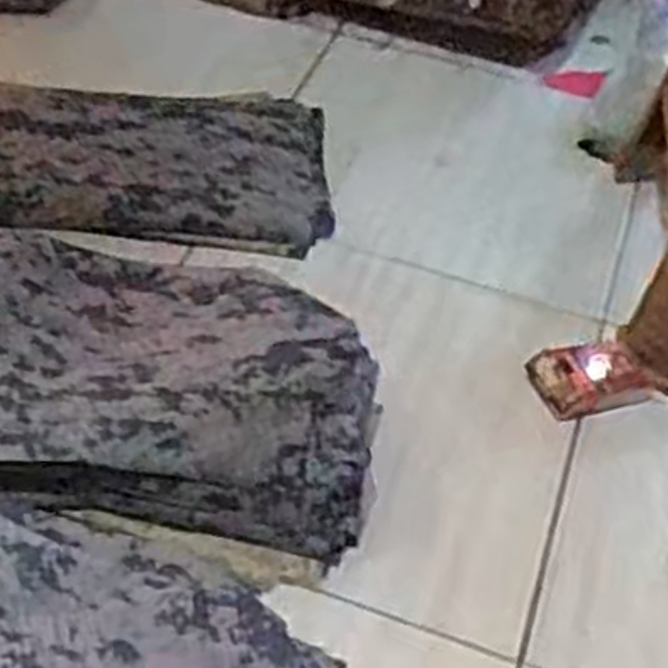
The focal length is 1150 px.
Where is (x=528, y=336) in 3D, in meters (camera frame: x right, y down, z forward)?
(0.183, 0.003, 1.104)

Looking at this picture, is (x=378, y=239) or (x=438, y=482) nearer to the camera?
(x=438, y=482)

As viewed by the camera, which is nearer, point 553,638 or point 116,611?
point 116,611

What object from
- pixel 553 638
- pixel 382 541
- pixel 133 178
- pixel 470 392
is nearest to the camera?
pixel 553 638

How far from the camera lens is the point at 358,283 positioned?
113.5 cm

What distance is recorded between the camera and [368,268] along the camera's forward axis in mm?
1179

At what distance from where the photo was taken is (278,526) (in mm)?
888

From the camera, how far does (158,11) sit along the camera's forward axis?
168.7 centimetres

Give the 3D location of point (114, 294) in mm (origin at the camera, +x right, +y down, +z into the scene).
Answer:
(-198, -36, 1026)

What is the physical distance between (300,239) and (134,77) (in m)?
0.619

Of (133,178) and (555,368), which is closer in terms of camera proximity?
(555,368)

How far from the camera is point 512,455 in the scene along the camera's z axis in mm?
1022

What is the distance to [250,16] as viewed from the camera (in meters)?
1.652

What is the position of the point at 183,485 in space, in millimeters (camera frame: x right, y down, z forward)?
(-116, 117, 879)

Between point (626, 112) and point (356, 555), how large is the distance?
2.335 ft

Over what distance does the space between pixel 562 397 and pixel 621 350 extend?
0.254ft

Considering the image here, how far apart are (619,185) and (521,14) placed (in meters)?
0.320

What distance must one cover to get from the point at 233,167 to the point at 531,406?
0.427 metres

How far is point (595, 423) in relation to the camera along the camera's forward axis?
1.048 meters

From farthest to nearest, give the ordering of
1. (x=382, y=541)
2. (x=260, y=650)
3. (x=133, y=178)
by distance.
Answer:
(x=133, y=178) → (x=382, y=541) → (x=260, y=650)

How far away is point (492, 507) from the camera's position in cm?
98.5

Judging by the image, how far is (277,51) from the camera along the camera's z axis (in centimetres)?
163.2

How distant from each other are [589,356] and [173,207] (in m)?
0.454
